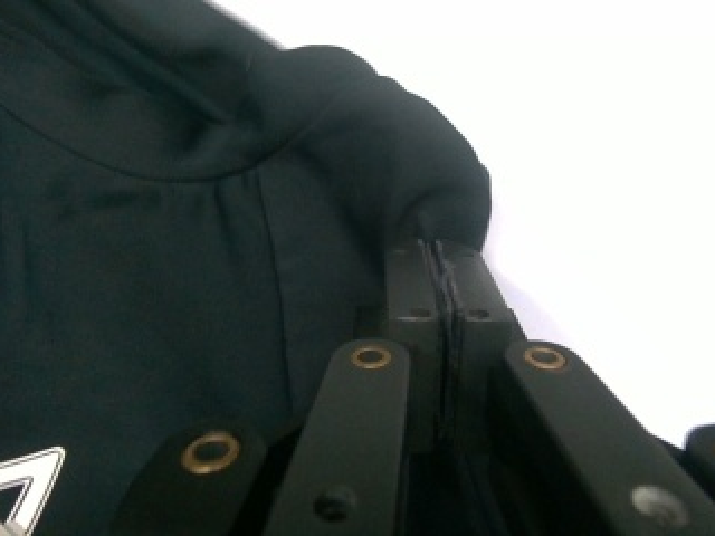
The camera sees the surface at column 693, row 316 at a depth of 14 centimetres.
The camera sees the surface at column 23, row 85 at a depth of 18 centimetres.
The camera sees the surface at column 425, row 340 at a depth of 8 centimetres.
The camera sees the surface at column 342, row 115 at a depth of 15 centimetres.
The camera sees the surface at column 309, row 168 at a depth of 16 centimetres.
The camera sees the surface at column 110, row 222 at a depth of 17 centimetres.
Along the camera's viewing axis, the surface at column 39, row 27 is 18 centimetres out.
